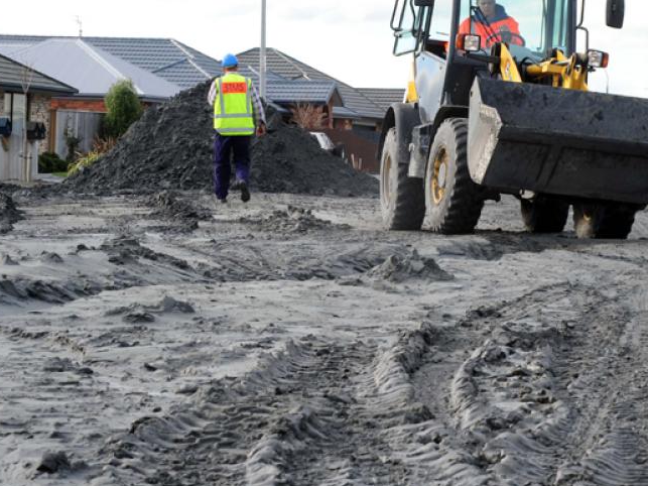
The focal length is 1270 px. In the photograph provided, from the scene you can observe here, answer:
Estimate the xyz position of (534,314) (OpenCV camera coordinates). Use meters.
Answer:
(1.36, 0.46, 8.16)

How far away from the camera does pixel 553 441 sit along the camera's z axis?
487 cm

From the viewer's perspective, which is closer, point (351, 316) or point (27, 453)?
point (27, 453)

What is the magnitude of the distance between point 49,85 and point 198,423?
37.0m

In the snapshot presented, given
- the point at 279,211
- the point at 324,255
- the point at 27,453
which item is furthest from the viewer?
the point at 279,211

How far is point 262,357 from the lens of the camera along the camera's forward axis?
6.39 metres

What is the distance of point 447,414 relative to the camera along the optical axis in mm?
5323

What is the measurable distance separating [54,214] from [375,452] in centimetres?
1212

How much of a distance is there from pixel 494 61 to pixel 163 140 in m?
12.8

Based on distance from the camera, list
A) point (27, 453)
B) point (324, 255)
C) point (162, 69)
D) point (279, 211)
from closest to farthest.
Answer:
point (27, 453) < point (324, 255) < point (279, 211) < point (162, 69)

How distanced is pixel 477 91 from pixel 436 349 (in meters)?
5.90

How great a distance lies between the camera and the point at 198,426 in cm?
501

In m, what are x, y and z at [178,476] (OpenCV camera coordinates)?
(-0.49, 0.79, 4.34)

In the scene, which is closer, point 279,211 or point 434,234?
point 434,234

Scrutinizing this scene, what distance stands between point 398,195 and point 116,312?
7.42 m

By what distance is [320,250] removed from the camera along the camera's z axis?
37.6ft

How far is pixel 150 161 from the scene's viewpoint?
2481 cm

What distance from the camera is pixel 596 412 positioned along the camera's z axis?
5.38 metres

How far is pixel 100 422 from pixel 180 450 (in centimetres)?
52

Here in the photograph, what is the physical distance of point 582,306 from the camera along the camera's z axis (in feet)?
28.2

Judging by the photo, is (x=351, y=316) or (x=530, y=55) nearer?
(x=351, y=316)

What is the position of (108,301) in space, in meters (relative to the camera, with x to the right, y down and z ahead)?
(-1.40, 0.38, 8.28)

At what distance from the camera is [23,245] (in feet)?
34.7
